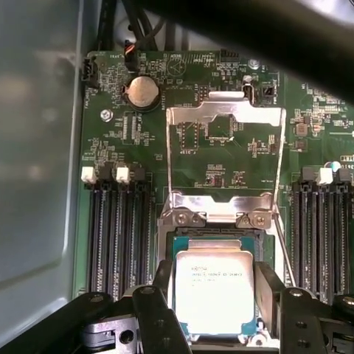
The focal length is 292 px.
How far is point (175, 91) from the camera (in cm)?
18.6
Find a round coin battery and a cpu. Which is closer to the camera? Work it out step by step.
Round coin battery: at (143, 93), depth: about 18.1 cm
Cpu: at (215, 291), depth: about 15.2 cm
Comparison: 15.2 < 18.1
Closer to the camera: cpu
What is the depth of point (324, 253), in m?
0.171
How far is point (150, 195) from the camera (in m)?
0.180
